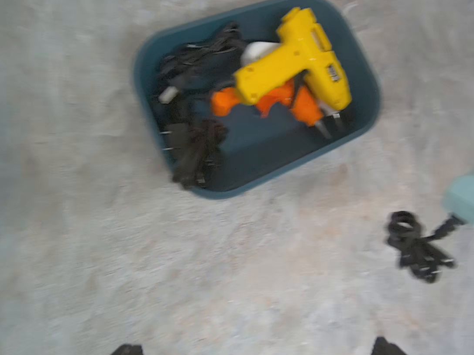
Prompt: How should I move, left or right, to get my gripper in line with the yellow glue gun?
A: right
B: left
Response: A

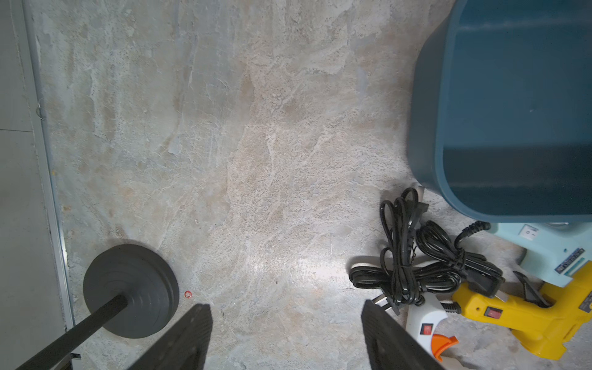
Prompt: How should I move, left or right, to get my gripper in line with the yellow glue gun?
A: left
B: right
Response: B

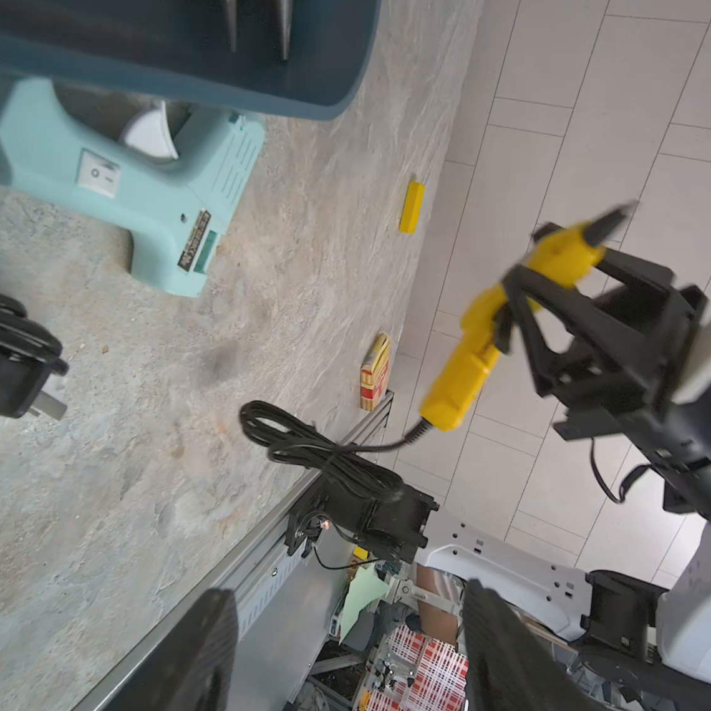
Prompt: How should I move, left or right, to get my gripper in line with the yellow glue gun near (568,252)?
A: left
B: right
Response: B

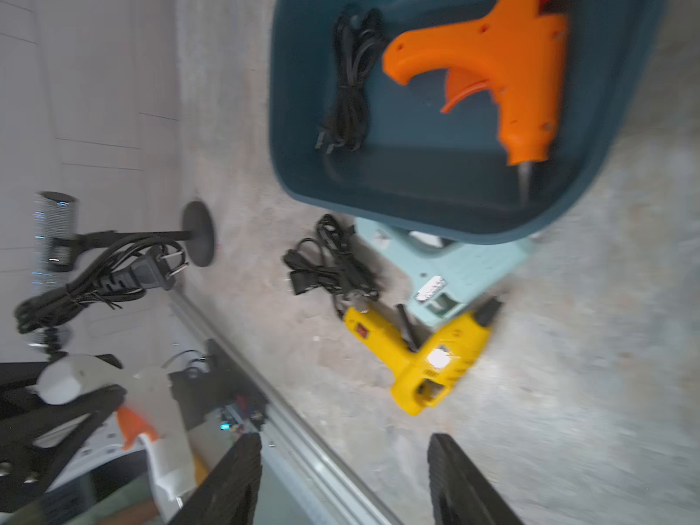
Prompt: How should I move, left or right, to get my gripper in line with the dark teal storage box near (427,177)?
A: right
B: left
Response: A

